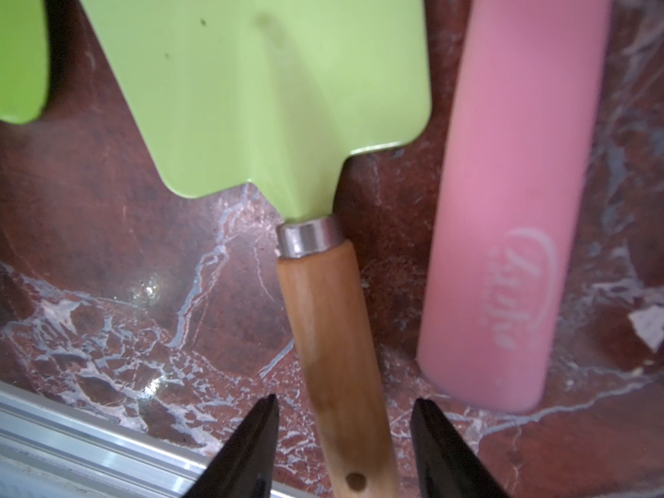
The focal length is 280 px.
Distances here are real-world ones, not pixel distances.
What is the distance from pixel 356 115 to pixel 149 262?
0.300 ft

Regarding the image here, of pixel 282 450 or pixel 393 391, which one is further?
pixel 282 450

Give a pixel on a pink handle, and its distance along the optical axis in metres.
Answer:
[506, 215], 0.047 metres

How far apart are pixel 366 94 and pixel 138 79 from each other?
57 millimetres

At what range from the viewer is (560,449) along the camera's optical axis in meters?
0.108

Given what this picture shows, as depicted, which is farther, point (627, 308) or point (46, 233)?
point (46, 233)

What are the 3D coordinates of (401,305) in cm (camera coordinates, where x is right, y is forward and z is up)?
(2.4, 9.4, -1.8)

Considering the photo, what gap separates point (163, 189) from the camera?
0.095 meters

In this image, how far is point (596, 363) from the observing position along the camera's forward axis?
3.53 inches

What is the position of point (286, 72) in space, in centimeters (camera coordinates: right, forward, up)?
(-1.1, 6.9, 4.0)

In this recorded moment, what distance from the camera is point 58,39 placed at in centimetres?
8.1

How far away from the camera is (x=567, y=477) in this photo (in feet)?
0.371

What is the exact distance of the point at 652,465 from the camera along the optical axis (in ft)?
0.336

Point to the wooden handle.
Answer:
(333,327)

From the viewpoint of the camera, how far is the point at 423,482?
8.4cm

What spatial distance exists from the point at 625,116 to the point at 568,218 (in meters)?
0.040

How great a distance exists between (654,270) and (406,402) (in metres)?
0.089

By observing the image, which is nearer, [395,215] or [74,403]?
[395,215]

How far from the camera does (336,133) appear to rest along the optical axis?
7.1cm
